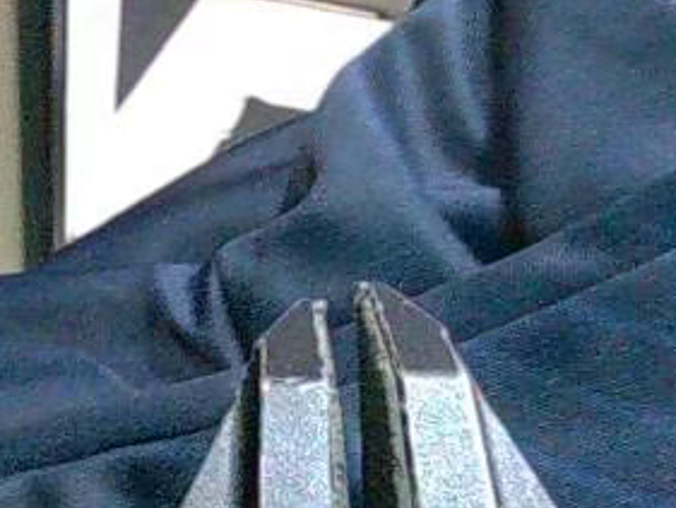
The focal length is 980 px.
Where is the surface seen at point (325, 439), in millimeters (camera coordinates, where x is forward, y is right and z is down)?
(82, -1, 15)

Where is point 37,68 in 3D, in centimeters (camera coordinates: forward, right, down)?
(94.5, -29.9, -18.5)

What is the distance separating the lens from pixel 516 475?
3.22 inches

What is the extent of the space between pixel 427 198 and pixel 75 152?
35.83 inches

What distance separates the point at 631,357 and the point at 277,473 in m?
0.058

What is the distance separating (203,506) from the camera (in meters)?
0.079

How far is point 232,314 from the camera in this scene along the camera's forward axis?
155 mm

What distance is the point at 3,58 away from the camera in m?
0.919

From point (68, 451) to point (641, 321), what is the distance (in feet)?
0.234

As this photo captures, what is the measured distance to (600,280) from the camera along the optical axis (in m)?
0.129

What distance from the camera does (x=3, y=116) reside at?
942 millimetres

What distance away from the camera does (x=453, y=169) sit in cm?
18.8

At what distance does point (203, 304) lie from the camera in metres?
0.160

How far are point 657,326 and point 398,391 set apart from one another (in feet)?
0.158

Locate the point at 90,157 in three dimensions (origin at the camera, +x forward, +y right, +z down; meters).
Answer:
(1.069, -0.276, -0.107)

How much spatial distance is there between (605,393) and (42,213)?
0.965m

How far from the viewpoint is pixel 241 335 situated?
0.151m
